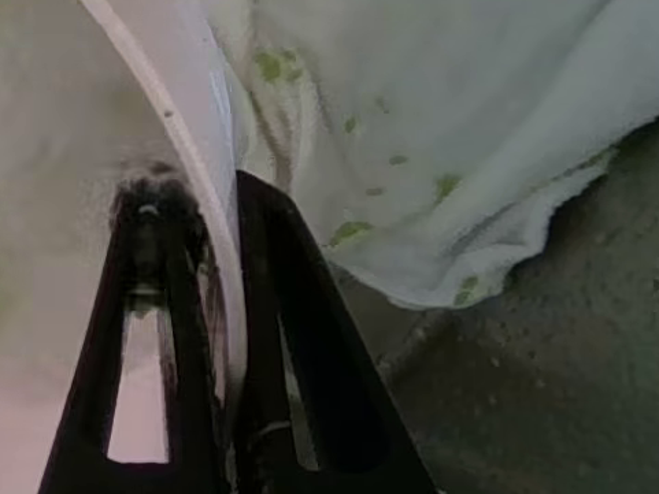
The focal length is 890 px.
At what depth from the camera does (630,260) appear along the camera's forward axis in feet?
1.09

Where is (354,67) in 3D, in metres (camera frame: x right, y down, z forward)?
(0.008, -0.072, 0.366)

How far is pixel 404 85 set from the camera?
1.198 ft

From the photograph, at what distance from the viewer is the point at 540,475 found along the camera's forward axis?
32.4 centimetres

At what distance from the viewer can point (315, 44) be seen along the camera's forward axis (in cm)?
36.3

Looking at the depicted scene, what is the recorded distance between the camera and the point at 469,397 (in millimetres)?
387

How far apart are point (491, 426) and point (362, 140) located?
124 mm

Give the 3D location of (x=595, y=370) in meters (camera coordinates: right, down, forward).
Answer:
(0.085, 0.041, 0.322)

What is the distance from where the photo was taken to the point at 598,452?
0.989 feet

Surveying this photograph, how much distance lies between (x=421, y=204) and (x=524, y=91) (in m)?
0.06

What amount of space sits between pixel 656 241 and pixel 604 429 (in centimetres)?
6.7

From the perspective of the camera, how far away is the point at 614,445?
0.972 feet

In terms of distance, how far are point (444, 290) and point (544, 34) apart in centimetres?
11.7

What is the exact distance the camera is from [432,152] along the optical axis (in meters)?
0.38

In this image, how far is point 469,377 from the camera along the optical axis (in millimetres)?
394

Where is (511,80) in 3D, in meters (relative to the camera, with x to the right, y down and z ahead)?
(0.065, -0.063, 0.353)
